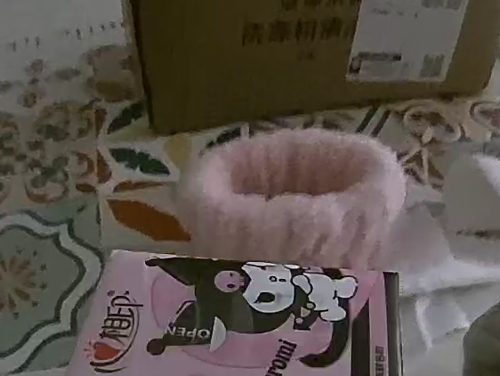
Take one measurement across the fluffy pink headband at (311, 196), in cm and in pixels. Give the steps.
True size: about 8.4 cm
Edges: (181, 186), (403, 204)
Size in pixels = sqrt((403 - 181)^2 + (204 - 186)^2) = 223 px
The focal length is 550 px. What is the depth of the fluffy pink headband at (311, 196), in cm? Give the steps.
Distance = focal length * true size / size in pixels = 550 * 8.4 / 223 = 20.7 cm
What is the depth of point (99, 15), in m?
0.458
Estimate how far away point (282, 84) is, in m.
0.300
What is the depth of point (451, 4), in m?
0.283
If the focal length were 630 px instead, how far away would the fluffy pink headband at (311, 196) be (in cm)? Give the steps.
Distance = focal length * true size / size in pixels = 630 * 8.4 / 223 = 23.7 cm
